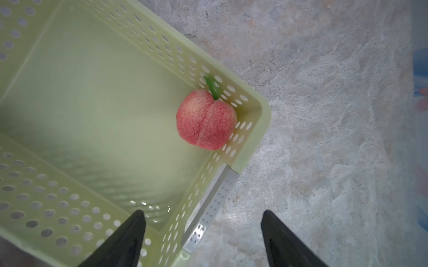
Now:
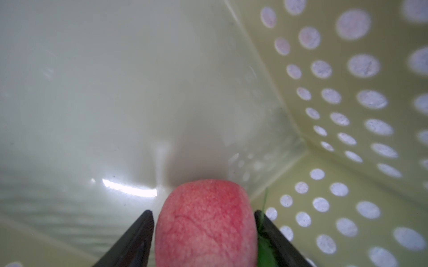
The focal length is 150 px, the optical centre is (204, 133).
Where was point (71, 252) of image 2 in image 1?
[111, 204]
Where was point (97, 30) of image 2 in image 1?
[114, 91]
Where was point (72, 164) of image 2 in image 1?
[109, 151]
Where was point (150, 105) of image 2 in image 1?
[138, 114]
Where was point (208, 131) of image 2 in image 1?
[169, 120]
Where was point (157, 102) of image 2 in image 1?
[141, 112]
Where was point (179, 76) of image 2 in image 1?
[148, 98]
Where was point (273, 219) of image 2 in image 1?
[214, 157]
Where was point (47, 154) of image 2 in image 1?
[99, 147]
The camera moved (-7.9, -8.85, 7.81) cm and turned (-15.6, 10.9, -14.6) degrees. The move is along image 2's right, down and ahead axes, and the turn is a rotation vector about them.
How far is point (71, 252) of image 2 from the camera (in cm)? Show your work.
Match in image 1: (111, 204)
Lens distortion: small, but non-square pixels can throw off triangulation
Depth ≈ 11.5 cm
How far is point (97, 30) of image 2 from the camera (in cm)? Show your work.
Match in image 1: (114, 91)
Lens distortion: small, but non-square pixels can throw off triangulation
Depth ≈ 7.9 cm
